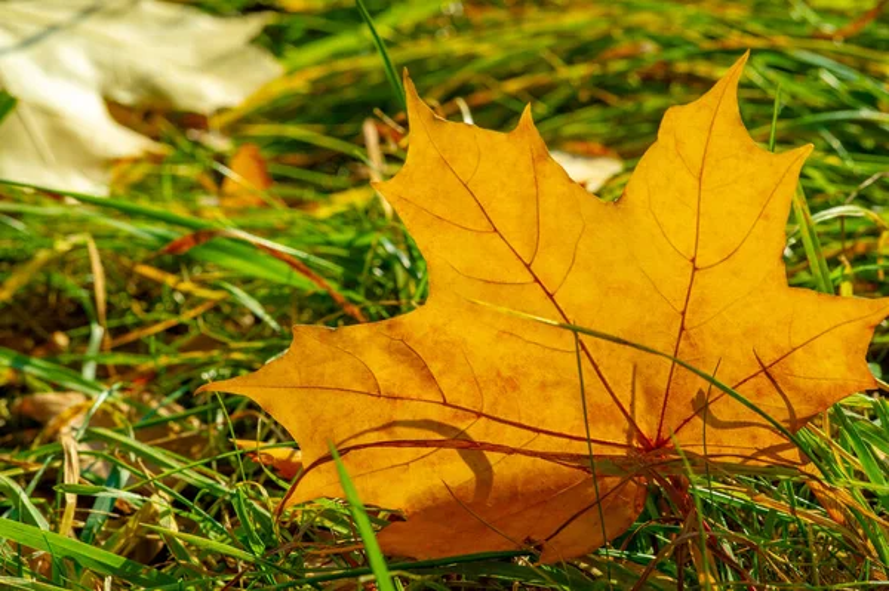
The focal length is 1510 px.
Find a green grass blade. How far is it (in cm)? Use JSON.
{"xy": [811, 243], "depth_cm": 35.1}
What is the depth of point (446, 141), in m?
0.304
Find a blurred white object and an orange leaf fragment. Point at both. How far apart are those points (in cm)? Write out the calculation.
Blurred white object: at (588, 168), depth ≈ 50.5 cm
Orange leaf fragment: at (273, 456), depth ≈ 35.1 cm
Difference in the image plane ≈ 11.9 cm
Depth difference = 50.5 − 35.1 = 15.4 cm
Straight-line distance = √(difference in the image plane² + depth difference²) = √(11.9² + 15.4²) = 19.5 cm
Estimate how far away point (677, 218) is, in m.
0.301
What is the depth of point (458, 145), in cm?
30.5
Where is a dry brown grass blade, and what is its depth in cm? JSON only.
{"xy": [270, 251], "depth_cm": 40.4}
